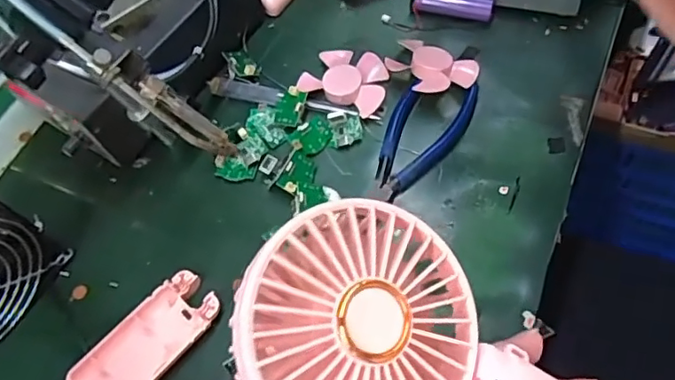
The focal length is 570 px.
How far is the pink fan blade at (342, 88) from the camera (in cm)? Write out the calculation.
Edge pixels: (301, 74), (381, 107)
Physical span ≈ 7.0 cm
Span in pixels = √((381 - 301)² + (107 - 74)²) = 87 px
Distance = focal length × physical span / span in pixels = 570 × 7.0 / 87 = 45.9 cm
